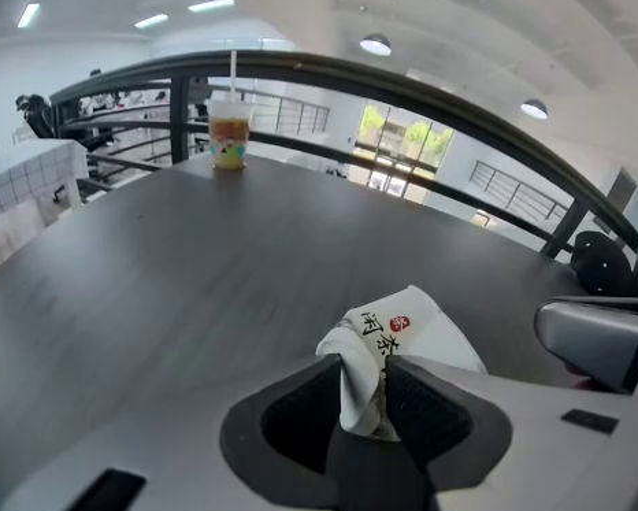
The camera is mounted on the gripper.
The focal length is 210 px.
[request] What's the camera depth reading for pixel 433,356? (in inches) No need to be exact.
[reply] Depth: 4 inches.
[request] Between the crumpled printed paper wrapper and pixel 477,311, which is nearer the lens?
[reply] Pretty sure it's the crumpled printed paper wrapper.
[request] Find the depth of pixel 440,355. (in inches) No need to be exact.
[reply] Estimated at 4 inches.
